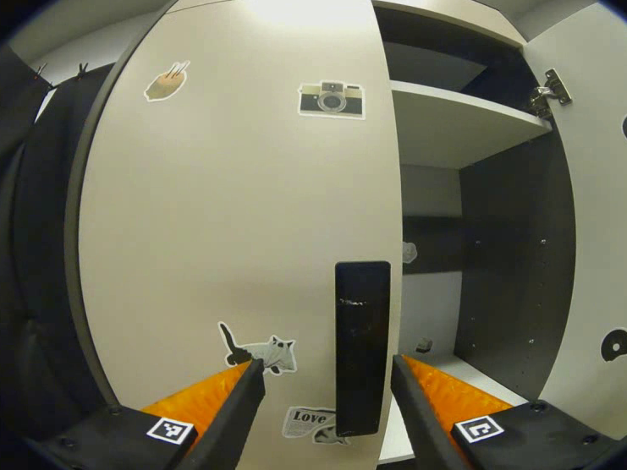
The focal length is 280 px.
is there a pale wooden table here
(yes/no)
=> no
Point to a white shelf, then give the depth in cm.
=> (461, 129), 29 cm
